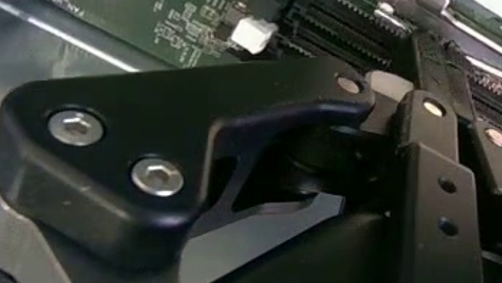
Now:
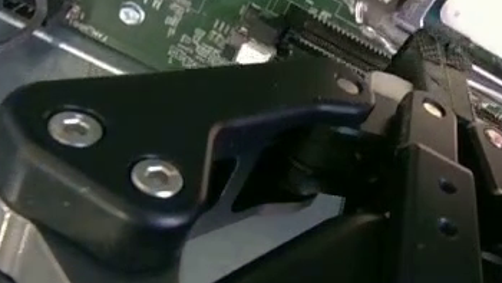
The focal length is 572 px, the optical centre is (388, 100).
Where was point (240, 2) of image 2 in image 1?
out of view
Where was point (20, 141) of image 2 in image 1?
on the gripper
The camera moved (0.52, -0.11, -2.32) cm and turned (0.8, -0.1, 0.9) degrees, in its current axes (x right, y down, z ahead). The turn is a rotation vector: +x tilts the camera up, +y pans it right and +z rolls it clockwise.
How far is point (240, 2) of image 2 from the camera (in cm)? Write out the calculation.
In image 1: out of view, so can't triangulate
Depth ~ 17.7 cm
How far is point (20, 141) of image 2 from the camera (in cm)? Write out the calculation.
In image 1: it moves with the camera, so can't triangulate
Depth ~ 6.6 cm
